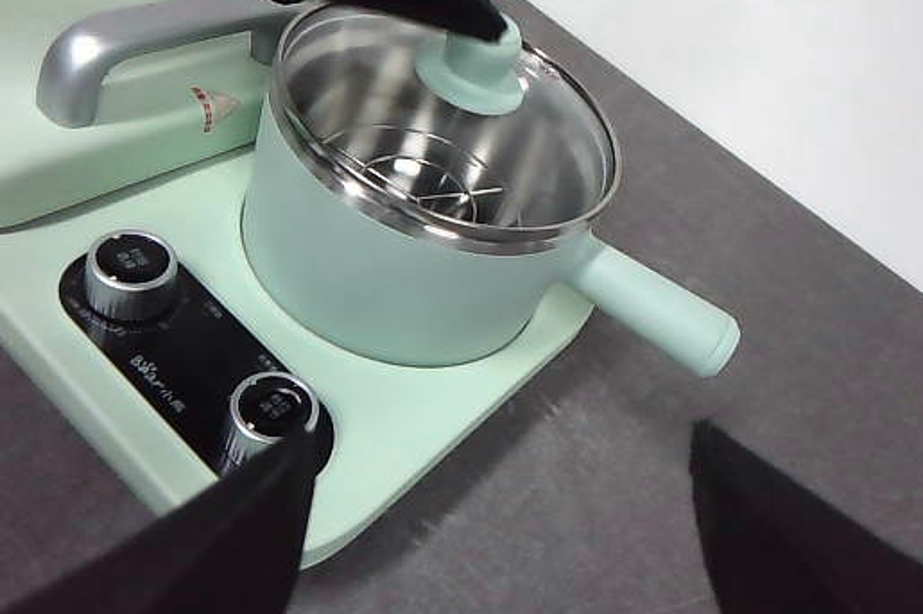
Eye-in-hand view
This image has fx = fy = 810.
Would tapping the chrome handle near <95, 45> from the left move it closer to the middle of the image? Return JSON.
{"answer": "yes"}
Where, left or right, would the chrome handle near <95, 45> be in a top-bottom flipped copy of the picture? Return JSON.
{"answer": "left"}
